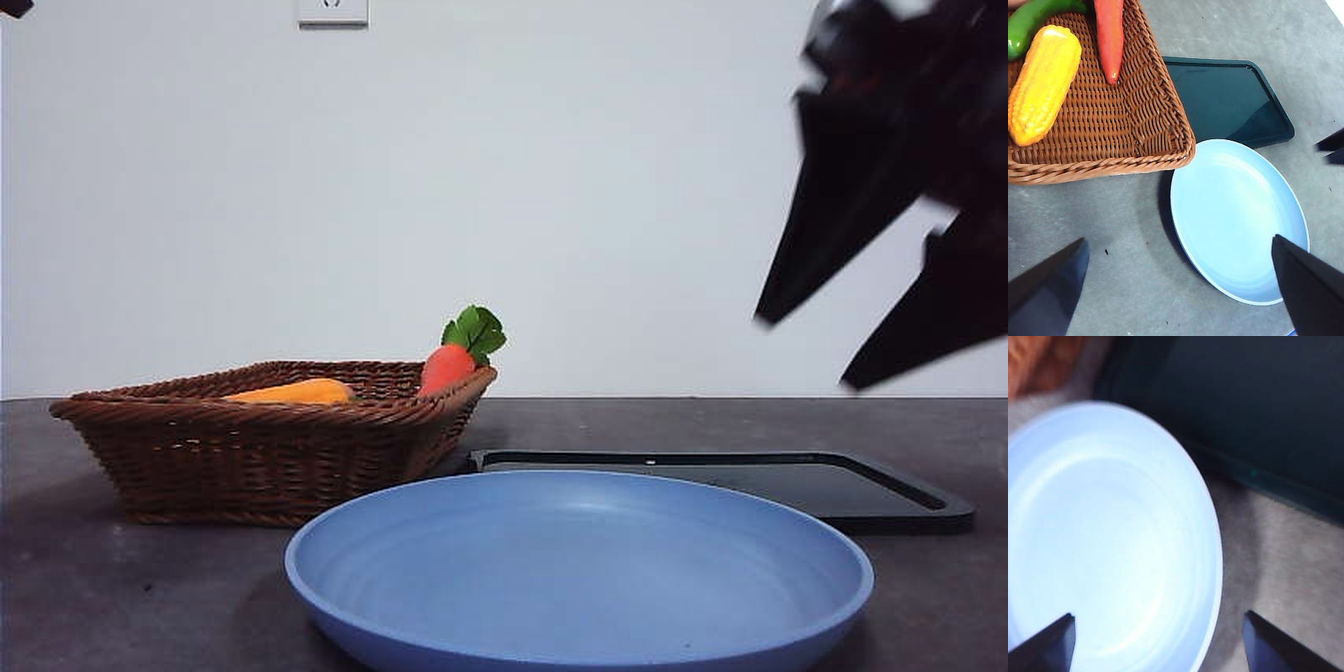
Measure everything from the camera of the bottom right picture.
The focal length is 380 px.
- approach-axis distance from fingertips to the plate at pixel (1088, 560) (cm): 11.9
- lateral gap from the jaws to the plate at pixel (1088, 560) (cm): left 4.6
